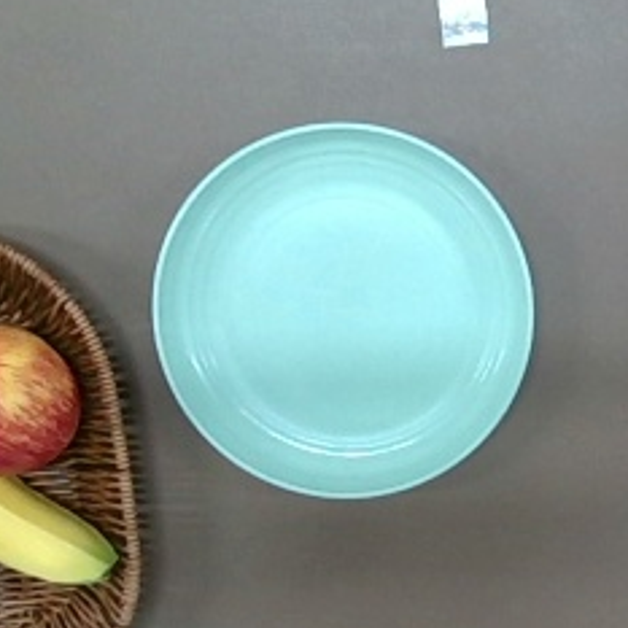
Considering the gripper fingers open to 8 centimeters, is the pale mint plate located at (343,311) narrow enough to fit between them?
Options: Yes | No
No
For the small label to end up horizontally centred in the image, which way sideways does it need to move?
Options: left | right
left
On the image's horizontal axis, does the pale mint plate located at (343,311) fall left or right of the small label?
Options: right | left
left
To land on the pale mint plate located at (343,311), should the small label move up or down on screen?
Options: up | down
down
